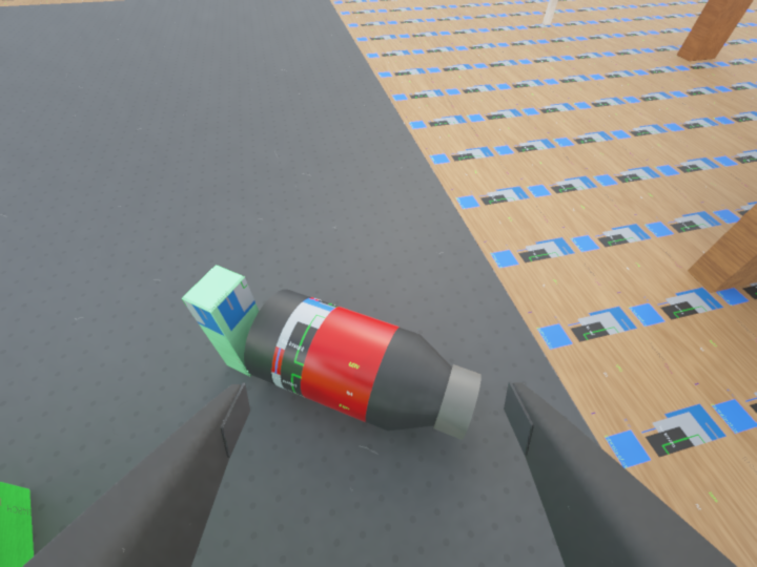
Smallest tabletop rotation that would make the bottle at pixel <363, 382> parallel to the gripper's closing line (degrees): 22 deg
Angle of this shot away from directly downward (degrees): 39 deg
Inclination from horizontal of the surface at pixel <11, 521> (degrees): 90 deg
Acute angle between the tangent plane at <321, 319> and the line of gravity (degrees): 81 deg
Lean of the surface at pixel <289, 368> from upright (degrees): 34 deg
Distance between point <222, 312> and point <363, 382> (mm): 67 millimeters
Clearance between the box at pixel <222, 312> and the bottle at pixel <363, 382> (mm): 7 millimeters
